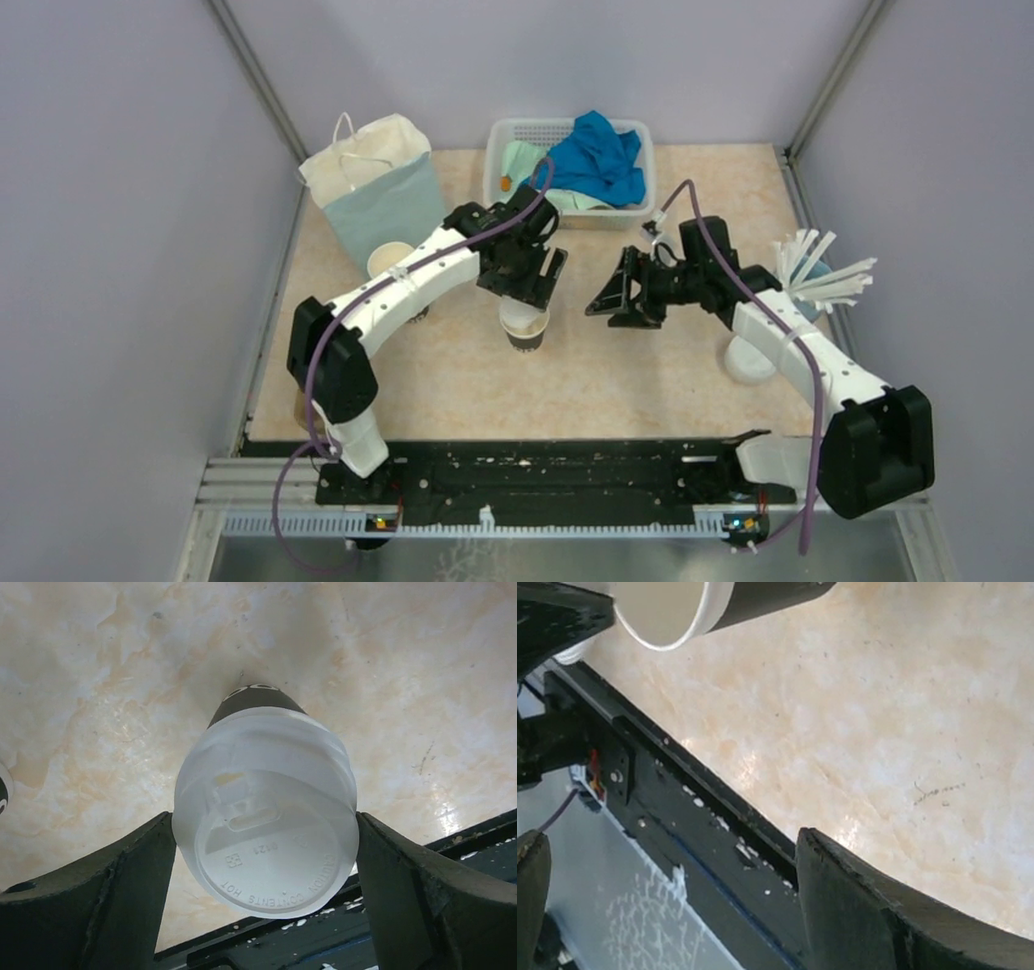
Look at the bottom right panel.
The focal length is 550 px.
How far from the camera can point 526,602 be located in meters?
0.15

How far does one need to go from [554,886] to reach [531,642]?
75.2 cm

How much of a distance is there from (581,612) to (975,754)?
7.49 inches

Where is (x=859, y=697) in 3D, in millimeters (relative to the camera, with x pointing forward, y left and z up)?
(309, -45, 43)

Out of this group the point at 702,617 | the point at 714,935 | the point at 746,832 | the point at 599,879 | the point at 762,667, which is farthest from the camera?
the point at 599,879

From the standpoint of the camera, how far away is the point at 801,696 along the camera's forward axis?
0.34 meters

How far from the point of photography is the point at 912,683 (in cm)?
28.3

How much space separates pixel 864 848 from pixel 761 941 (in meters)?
0.15

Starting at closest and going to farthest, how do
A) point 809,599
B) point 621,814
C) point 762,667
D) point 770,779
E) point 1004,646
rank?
1. point 1004,646
2. point 809,599
3. point 762,667
4. point 770,779
5. point 621,814

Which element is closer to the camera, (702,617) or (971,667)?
(702,617)

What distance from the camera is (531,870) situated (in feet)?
0.40

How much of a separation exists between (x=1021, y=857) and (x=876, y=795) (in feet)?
0.26

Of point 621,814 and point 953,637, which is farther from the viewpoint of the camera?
point 621,814

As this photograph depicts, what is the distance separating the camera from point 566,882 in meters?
0.77

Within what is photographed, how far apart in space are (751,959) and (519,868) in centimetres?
36.9

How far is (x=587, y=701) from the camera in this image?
552mm

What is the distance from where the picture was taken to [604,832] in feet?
2.03

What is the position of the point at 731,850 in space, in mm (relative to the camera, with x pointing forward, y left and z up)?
(443, 37, -60)

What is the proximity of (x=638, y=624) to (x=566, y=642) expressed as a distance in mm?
65

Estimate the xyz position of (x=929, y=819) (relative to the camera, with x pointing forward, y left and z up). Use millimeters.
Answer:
(300, -79, -22)

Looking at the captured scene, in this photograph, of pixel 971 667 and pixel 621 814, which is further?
pixel 621 814

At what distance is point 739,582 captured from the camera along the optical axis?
21.8 cm

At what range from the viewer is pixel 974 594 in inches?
9.81
